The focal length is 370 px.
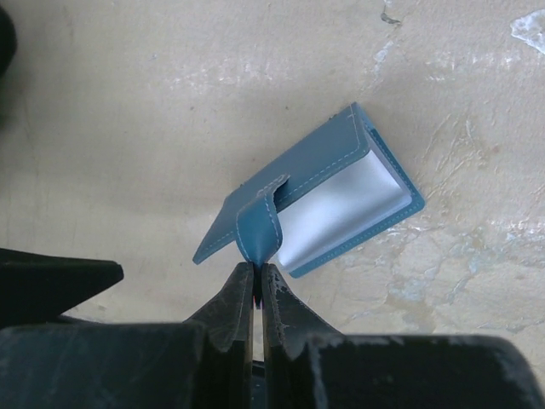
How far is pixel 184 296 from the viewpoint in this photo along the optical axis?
0.312m

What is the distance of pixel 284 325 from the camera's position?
0.081 meters

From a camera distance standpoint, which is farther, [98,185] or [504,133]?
[98,185]

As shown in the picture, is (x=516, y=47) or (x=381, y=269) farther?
(x=381, y=269)

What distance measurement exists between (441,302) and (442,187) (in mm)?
79

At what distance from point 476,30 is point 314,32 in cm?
8.7

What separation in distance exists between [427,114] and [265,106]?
9.9 centimetres

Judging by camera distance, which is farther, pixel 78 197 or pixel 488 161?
pixel 78 197

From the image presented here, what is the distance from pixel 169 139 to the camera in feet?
0.888

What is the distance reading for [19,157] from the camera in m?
0.321

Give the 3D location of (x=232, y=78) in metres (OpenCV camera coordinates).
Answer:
(-0.027, -0.083, 0.244)

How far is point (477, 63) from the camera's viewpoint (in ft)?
0.662

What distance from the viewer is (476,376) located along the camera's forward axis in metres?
0.031

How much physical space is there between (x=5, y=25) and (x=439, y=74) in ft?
1.020

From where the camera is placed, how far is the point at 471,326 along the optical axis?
24.6cm

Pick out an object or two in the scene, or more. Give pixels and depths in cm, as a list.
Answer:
- card holder (306, 179): 16.6 cm

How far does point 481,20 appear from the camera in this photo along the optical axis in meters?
0.196

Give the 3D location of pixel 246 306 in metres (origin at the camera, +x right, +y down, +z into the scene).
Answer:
(-0.007, 0.027, 0.096)
